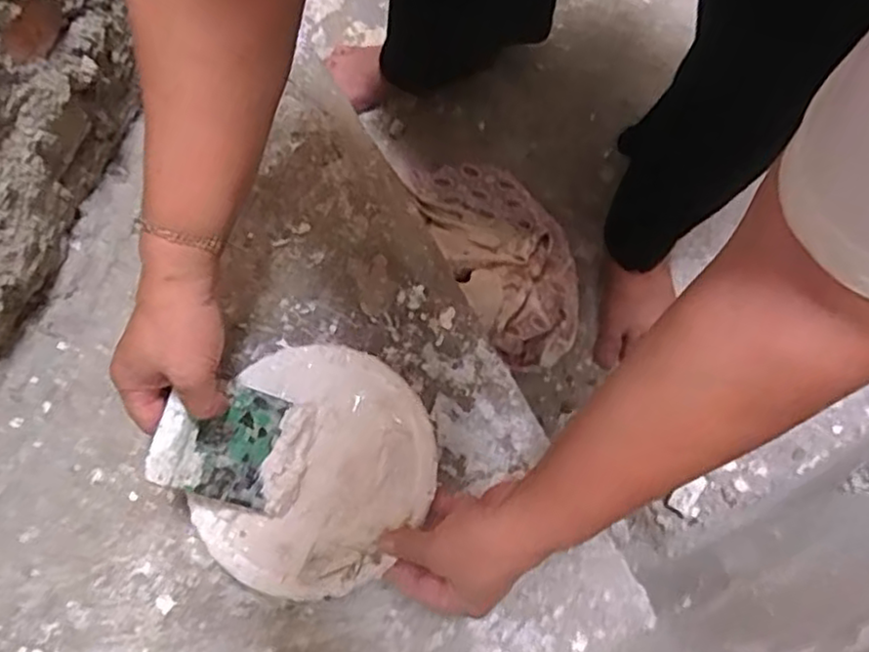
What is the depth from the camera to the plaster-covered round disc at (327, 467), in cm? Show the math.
Edges: (311, 344), (311, 600)
Actual size across the view ≈ 18.5 cm
Size in the image = 600 - 344 = 256 px
Focal length ≈ 700 px
Depth = focal length * actual size / size in the image = 700 * 18.5 / 256 = 50.6 cm
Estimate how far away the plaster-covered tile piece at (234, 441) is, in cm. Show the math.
Edges: (148, 447), (297, 491)
Actual size across the view ≈ 10.7 cm
Size in the image = sqrt((297 - 148)^2 + (491 - 447)^2) = 155 px
Depth = focal length * actual size / size in the image = 700 * 10.7 / 155 = 48.3 cm
